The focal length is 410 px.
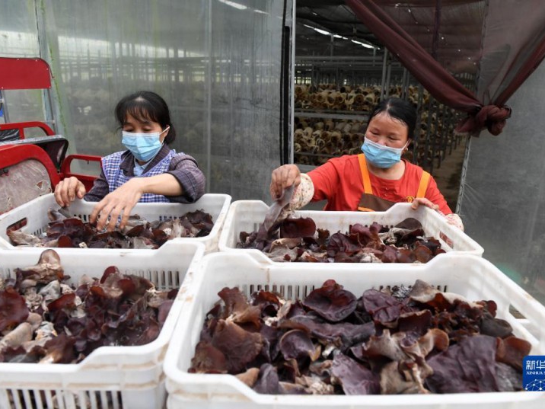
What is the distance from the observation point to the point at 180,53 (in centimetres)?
491

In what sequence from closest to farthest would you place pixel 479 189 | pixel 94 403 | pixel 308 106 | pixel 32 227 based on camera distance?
pixel 94 403 < pixel 32 227 < pixel 479 189 < pixel 308 106

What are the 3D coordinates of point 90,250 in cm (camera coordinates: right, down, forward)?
(-67, 17, 151)

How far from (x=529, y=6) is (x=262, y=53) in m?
2.45

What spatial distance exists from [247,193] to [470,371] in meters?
4.17

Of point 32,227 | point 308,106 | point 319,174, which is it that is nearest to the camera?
point 32,227

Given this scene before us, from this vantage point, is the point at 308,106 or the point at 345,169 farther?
the point at 308,106

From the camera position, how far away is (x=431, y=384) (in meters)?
1.01

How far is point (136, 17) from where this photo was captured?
494 cm

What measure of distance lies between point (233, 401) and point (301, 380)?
259 millimetres

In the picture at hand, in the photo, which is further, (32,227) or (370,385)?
(32,227)

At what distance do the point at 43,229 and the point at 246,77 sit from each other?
10.1 feet

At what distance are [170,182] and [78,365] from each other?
1307 mm

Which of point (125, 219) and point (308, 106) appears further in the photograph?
point (308, 106)

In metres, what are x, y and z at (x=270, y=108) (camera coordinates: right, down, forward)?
(-0.02, -1.05, 4.51)

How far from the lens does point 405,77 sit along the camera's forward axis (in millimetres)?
6574

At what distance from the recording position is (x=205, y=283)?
4.37ft

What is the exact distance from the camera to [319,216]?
6.79ft

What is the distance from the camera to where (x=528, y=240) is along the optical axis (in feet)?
12.9

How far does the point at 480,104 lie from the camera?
11.9 feet

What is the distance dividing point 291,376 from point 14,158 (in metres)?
1.88

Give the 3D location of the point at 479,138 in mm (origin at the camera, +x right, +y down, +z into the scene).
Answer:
(2051, -647, 4090)

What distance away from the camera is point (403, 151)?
7.79ft
